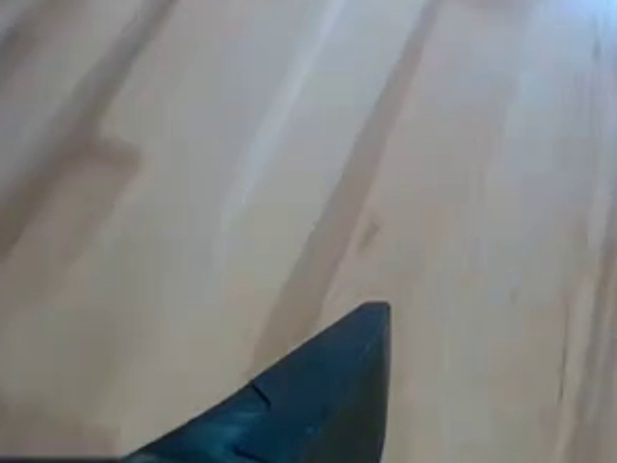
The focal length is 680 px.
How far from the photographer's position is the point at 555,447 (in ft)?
0.696

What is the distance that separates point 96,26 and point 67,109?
0.168 feet

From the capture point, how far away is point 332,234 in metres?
0.260

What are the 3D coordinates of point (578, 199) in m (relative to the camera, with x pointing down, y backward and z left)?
(-0.013, -0.265, -0.111)

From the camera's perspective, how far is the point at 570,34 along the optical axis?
1.044 feet

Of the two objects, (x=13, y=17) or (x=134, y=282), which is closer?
(x=134, y=282)

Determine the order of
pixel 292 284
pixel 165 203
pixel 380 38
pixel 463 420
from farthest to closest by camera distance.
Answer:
pixel 380 38, pixel 165 203, pixel 292 284, pixel 463 420

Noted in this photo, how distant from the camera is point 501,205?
264mm

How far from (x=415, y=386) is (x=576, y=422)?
0.056 metres

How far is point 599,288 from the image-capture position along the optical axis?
0.242 meters

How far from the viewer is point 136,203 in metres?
0.270

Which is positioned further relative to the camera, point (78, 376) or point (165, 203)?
point (165, 203)

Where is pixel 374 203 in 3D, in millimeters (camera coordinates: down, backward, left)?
(-11, -267, -27)

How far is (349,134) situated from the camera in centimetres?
28.7

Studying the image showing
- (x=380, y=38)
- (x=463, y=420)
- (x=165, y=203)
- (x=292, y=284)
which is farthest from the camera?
(x=380, y=38)

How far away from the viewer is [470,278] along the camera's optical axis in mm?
247

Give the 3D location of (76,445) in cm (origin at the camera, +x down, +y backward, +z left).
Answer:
(6.5, -22.2, 7.0)

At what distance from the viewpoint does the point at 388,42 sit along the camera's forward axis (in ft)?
1.037

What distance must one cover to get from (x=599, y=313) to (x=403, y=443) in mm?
88

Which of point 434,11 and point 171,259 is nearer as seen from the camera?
point 171,259

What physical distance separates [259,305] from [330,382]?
16.9 centimetres

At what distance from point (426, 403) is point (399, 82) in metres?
0.148

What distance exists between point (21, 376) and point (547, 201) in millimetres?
199
